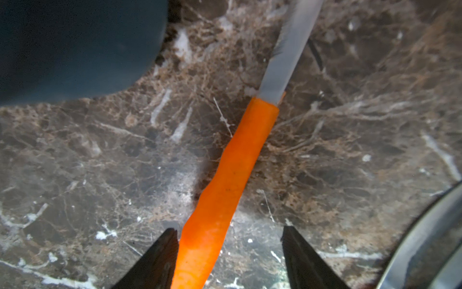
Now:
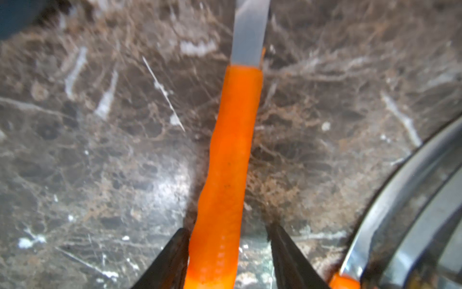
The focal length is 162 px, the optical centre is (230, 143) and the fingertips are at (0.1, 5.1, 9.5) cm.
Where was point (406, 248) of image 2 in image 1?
[445, 276]
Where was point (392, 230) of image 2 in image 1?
[430, 257]
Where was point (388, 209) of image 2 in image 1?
[426, 237]
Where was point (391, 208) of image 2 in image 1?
[429, 236]
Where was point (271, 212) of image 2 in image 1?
[310, 229]
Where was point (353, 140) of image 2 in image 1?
[392, 171]
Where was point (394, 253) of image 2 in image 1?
[432, 280]
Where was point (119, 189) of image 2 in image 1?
[181, 199]
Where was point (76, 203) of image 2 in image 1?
[145, 207]
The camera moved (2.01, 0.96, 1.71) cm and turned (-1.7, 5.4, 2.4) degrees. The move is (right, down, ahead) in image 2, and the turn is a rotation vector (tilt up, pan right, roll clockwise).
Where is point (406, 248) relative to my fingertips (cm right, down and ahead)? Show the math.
In image 1: (445, 276)
Lens distortion: small
Without the rotation = (445, 276) rotated by (1.7, -5.4, -2.4) degrees = (408, 247)
Shift in x = 408 − 406 = 2 px, too small to triangulate
Depth by eye ≈ 8.5 cm
Right of the camera ≈ 9.3 cm
Down from the camera ≈ 5.1 cm
Offset = (right, down, depth) − fingertips = (9.3, 5.1, 8.5) − (0.1, 5.1, 9.5) = (9.2, 0.0, -1.0) cm
If I closed now, would that point be between the fingertips? no
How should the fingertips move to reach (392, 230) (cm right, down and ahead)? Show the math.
In image 1: (430, 257)
Lens distortion: small
Without the rotation = (430, 257) rotated by (1.7, -5.4, -2.4) degrees = (396, 232)
Shift in x = 396 − 392 = 4 px, too small to triangulate
Depth by eye ≈ 9.4 cm
Right of the camera ≈ 9.5 cm
Down from the camera ≈ 4.8 cm
Offset = (right, down, depth) − fingertips = (9.5, 4.8, 9.4) − (0.1, 5.1, 9.5) = (9.4, -0.3, -0.1) cm
If I closed now, would that point be between the fingertips? no
